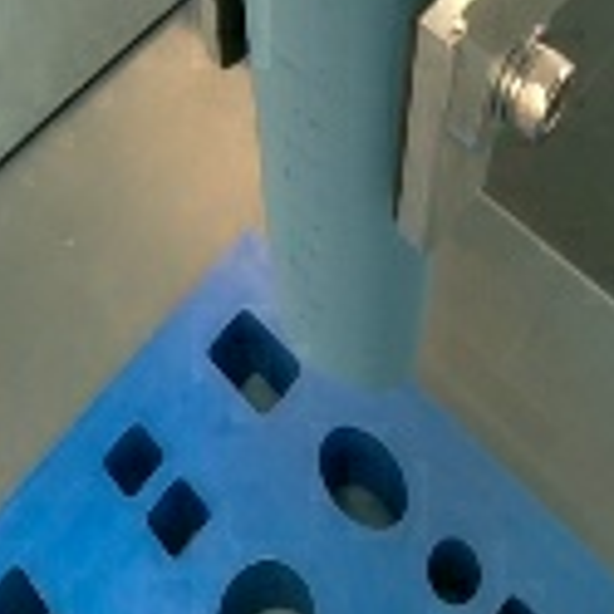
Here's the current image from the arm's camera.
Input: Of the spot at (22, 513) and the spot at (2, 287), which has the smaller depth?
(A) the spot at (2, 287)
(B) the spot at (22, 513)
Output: B
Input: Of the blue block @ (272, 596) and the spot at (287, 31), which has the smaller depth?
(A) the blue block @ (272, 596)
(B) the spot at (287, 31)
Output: B
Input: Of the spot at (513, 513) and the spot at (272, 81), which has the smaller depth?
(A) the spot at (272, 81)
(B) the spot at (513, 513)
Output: A
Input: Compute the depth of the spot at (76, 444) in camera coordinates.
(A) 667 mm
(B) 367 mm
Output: B
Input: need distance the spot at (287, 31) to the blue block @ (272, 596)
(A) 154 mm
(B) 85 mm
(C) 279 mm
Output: C
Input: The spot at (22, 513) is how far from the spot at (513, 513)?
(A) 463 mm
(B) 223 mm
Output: B
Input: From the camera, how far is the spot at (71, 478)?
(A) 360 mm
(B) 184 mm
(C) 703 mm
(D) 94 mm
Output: A
